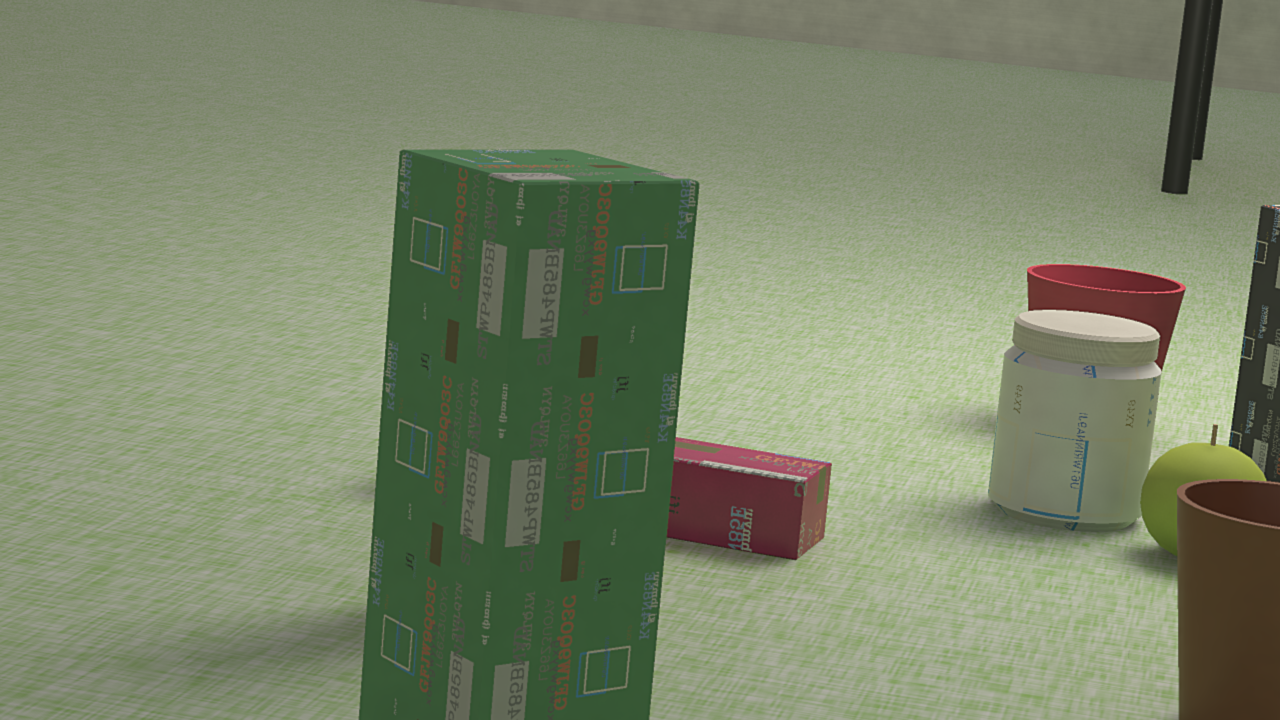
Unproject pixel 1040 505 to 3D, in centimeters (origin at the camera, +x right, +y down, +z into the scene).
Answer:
(19.8, 7.2, 132.5)

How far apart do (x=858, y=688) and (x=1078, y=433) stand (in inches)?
12.21

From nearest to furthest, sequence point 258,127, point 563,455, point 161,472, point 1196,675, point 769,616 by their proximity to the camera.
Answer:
point 563,455, point 1196,675, point 769,616, point 161,472, point 258,127

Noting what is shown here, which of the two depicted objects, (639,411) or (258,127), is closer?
(639,411)

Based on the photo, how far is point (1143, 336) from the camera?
1319mm

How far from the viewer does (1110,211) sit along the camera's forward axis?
8.550 feet

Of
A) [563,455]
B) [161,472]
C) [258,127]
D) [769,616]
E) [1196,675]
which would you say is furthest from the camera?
[258,127]

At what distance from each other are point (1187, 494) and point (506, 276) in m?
0.340

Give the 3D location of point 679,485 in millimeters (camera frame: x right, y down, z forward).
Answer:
(18, 58, 1239)

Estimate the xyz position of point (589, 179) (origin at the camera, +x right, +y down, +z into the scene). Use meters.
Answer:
(-0.016, -0.057, 0.839)

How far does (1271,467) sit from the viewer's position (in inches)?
57.57

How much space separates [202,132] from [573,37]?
163.4 cm

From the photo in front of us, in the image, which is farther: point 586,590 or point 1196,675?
point 1196,675

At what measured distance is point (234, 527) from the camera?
119.6 cm

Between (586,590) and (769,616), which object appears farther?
(769,616)

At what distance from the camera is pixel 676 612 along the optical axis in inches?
44.37

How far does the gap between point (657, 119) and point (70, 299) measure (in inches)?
57.23

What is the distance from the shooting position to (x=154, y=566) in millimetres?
1125

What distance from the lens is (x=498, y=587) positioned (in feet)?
2.774

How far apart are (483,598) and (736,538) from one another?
39.9 centimetres

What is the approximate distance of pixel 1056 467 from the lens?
1.319 metres

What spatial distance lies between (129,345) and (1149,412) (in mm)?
601

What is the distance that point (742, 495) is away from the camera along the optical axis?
122.9 cm
